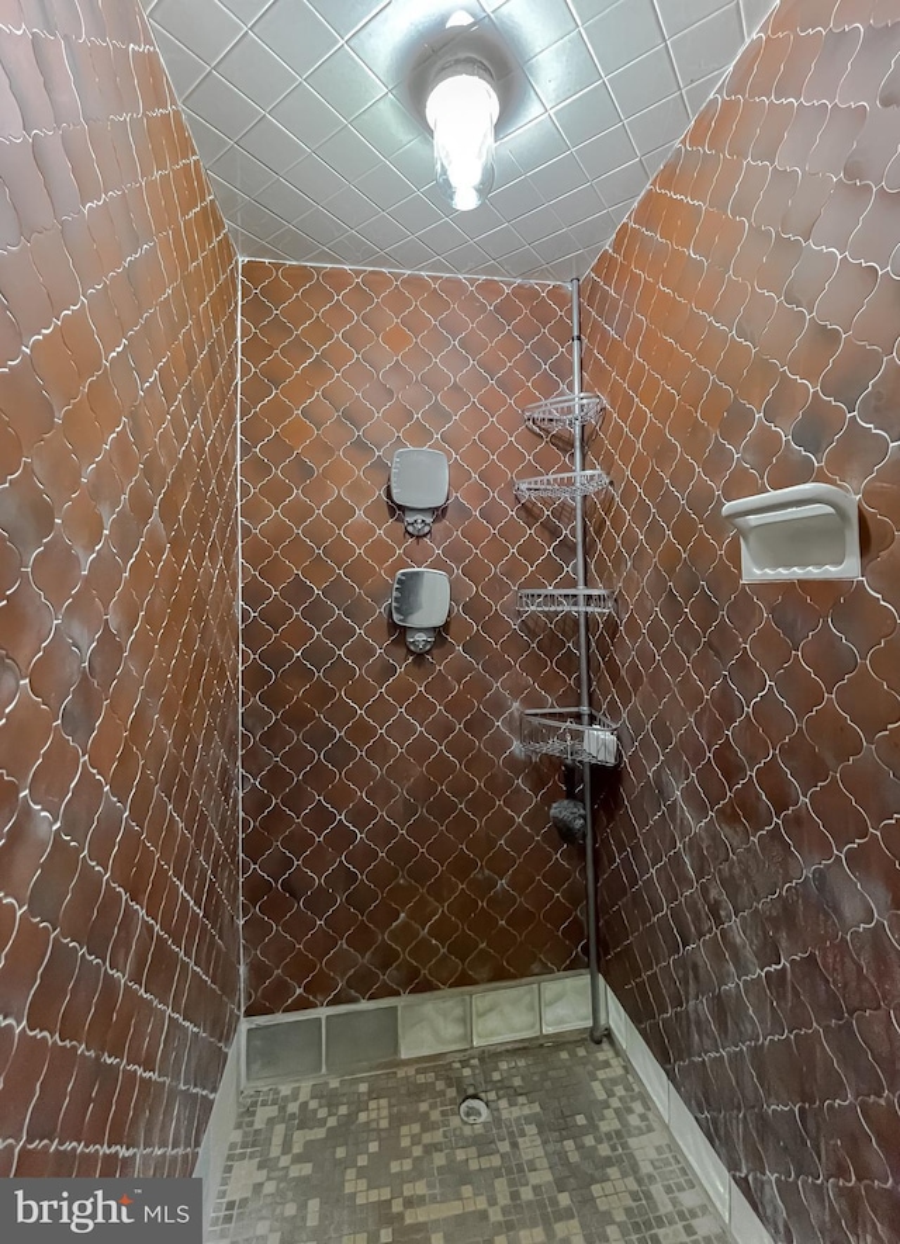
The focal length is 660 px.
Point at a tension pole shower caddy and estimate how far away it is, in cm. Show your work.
Pixel: (577, 600)
Endpoints: (571, 286), (594, 1039)
Apparent size = sqrt((594 - 571)**2 + (1039 - 286)**2) = 753 px
Physical size ~ 230.2 cm
Distance from the camera = focal length * physical size / apparent size = 660 * 230.2 / 753 = 201.8 cm
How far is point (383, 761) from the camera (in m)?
1.958
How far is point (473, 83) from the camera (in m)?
1.349
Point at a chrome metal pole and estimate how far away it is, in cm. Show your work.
Pixel: (582, 706)
Endpoints: (577, 279), (594, 1038)
Apparent size = sqrt((594 - 577)**2 + (1038 - 279)**2) = 759 px
Physical size ~ 229.8 cm
Distance from the camera = focal length * physical size / apparent size = 660 * 229.8 / 759 = 199.8 cm
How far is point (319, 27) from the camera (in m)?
1.271
